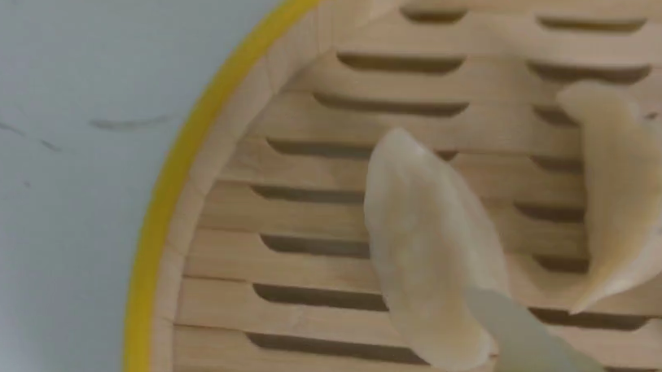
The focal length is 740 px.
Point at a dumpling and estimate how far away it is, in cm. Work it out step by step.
Location: (638, 170)
Edges: (620, 89), (634, 286)
Size in the image = √((634 - 620)² + (286 - 89)²) = 197 px
Real size ≈ 5.3 cm
Depth = focal length × real size / size in the image = 740 × 5.3 / 197 = 19.9 cm
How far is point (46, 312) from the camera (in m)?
0.232
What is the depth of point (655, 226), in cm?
17.9
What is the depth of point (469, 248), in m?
0.171
